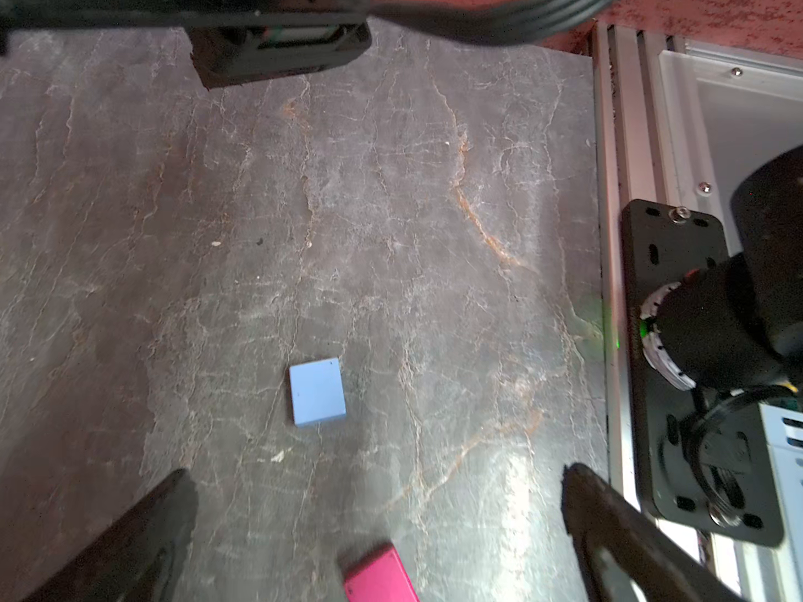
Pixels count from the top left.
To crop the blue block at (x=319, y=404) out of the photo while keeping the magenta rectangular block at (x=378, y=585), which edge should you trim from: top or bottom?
Top.
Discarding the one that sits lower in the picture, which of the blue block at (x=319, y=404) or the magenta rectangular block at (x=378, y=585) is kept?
The blue block.
